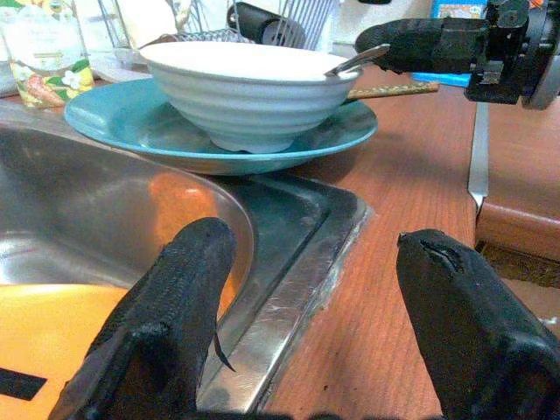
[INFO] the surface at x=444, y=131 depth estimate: 372 mm
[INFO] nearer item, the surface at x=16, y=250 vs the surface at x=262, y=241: the surface at x=262, y=241
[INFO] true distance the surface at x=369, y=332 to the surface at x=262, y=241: 77 mm
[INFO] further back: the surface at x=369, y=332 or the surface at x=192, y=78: the surface at x=192, y=78
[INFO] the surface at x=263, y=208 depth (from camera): 228 mm
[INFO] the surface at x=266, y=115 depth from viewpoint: 224 mm
